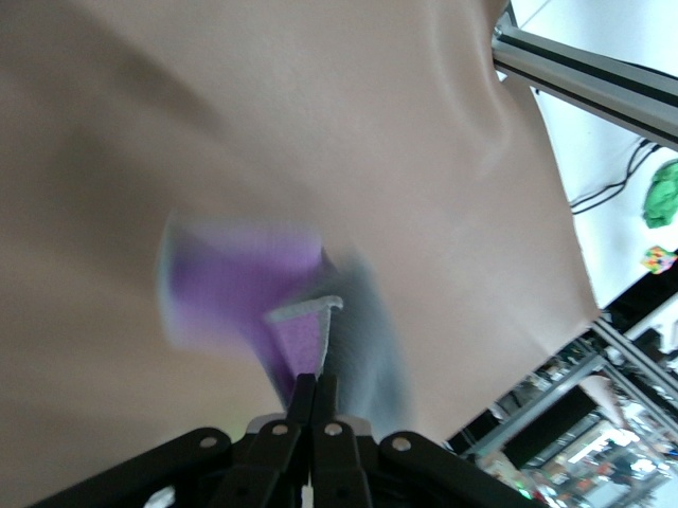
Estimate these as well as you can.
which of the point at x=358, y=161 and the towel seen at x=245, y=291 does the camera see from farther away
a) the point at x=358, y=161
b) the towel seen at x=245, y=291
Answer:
a) the point at x=358, y=161
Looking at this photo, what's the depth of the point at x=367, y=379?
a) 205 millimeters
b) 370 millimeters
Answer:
a) 205 millimeters
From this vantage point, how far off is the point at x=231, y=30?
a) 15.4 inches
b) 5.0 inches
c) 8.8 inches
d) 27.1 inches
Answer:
a) 15.4 inches
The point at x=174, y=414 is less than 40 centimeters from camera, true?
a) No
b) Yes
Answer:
a) No
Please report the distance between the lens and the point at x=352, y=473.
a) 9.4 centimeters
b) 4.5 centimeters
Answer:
a) 9.4 centimeters
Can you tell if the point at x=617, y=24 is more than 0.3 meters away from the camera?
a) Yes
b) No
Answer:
a) Yes
